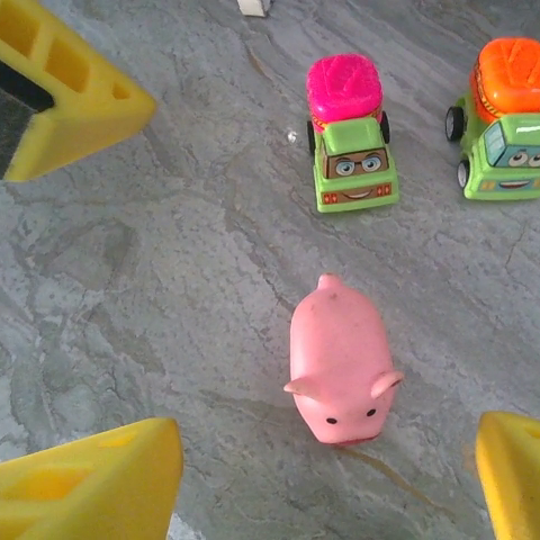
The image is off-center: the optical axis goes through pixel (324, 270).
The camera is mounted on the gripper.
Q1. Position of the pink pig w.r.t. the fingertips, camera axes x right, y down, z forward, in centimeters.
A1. [0.4, -0.6, 2.7]

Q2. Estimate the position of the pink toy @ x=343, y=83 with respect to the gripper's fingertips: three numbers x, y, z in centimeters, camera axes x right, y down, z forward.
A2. [0.5, -9.8, 5.3]

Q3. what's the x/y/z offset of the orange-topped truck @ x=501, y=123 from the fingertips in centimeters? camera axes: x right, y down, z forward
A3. [5.7, -8.4, 5.1]

